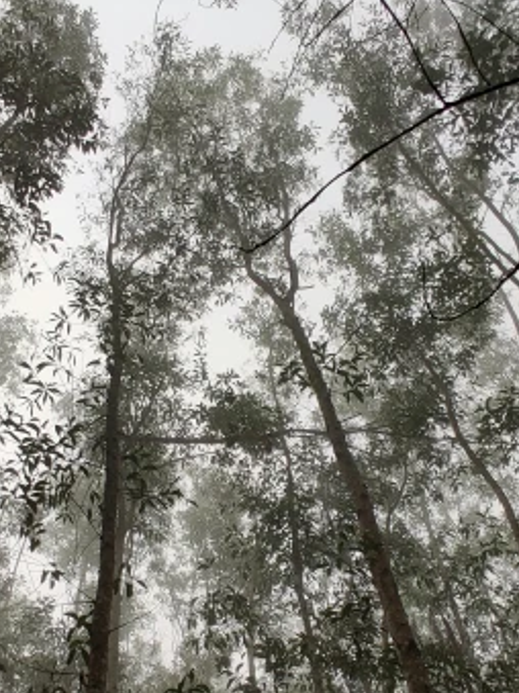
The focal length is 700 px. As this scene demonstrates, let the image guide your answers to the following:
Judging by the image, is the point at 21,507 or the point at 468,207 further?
the point at 468,207

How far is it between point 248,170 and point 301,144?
190cm

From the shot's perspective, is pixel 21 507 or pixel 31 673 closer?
pixel 21 507

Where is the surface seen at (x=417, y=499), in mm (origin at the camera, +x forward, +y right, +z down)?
(13177, 3018, 2982)

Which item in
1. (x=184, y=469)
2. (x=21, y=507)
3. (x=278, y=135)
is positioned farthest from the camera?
(x=184, y=469)

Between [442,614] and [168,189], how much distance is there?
24.4 ft

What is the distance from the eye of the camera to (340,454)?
296 inches

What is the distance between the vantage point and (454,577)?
30.4ft

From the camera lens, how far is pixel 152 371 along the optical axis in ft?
27.4

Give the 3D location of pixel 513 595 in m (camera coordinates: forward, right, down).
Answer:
(9.11, 3.41, 3.37)

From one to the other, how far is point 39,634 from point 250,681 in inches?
217

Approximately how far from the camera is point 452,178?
1501 centimetres

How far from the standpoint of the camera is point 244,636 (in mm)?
8749

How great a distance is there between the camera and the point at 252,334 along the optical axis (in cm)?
1342

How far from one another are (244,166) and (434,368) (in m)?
4.13

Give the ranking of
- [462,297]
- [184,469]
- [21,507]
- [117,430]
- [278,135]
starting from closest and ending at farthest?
[117,430]
[21,507]
[462,297]
[278,135]
[184,469]

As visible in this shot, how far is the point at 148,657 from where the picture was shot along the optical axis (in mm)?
19066

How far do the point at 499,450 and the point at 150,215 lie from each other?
5459 millimetres

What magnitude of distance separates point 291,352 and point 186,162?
376cm

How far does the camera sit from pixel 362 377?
810 centimetres

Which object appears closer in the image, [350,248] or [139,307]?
[139,307]

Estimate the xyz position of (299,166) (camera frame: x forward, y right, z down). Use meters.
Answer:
(12.38, 0.64, -2.91)

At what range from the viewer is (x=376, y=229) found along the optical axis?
473 inches
